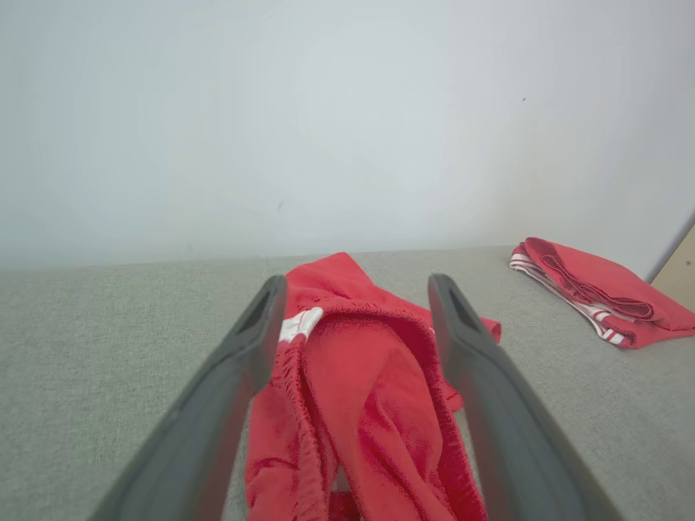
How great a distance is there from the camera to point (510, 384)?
7.0 cm

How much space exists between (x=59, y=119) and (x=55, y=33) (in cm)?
8.0

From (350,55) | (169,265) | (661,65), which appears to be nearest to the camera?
(169,265)

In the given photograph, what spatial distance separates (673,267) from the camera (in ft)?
3.072

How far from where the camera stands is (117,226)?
1.434 ft

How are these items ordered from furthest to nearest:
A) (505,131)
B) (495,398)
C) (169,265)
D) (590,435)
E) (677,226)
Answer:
(677,226) > (505,131) > (169,265) > (590,435) > (495,398)

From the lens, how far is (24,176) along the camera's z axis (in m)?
0.375

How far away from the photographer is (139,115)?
0.392m

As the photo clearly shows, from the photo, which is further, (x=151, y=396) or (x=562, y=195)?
(x=562, y=195)

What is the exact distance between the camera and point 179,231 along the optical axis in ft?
1.547

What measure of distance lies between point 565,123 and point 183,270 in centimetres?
68.4

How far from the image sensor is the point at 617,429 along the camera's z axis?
281 mm

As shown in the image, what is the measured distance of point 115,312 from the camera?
0.266m

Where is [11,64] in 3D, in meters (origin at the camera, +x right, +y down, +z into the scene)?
(-0.323, -0.190, 0.329)

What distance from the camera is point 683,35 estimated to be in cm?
64.1

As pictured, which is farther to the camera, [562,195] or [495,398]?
[562,195]

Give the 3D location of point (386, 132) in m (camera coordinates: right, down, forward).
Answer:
(0.056, -0.186, 0.516)

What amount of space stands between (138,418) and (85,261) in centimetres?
33.6

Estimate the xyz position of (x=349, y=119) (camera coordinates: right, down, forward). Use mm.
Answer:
(2, -193, 486)

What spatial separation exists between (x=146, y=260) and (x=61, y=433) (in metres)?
0.329

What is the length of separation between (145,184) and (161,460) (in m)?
0.447

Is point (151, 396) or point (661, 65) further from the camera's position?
point (661, 65)

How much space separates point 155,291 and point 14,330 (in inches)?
3.75
